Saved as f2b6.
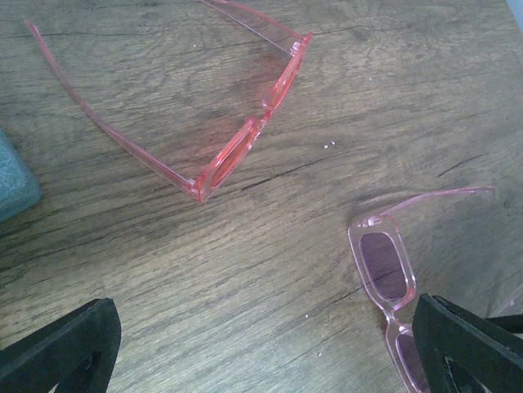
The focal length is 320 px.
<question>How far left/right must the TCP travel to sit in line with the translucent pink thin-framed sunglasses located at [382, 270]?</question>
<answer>3.7 inches right.</answer>
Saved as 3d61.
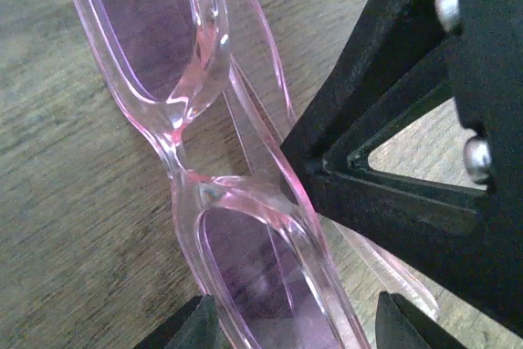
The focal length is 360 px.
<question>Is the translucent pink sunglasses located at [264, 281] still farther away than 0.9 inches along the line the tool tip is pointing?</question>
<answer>No.</answer>
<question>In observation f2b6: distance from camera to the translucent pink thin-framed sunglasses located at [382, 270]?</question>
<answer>10.1 inches.</answer>
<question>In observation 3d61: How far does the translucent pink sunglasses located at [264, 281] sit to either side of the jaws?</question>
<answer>0.4 inches left.</answer>
